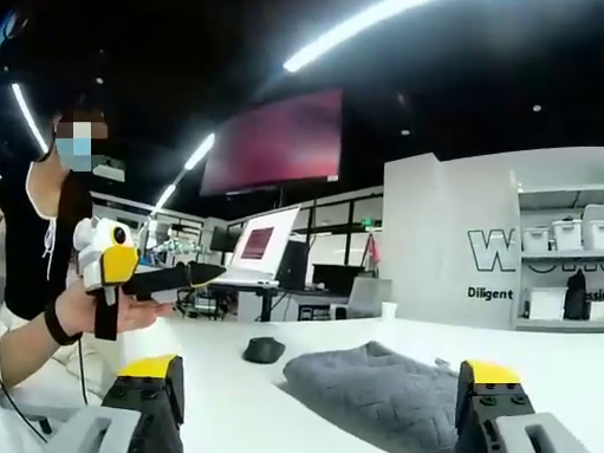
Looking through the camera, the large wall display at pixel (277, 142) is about 0.79 metres away.
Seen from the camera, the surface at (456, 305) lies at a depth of 2.22 metres.
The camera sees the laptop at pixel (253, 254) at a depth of 0.82 metres.
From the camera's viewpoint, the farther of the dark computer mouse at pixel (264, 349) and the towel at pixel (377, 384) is the dark computer mouse.
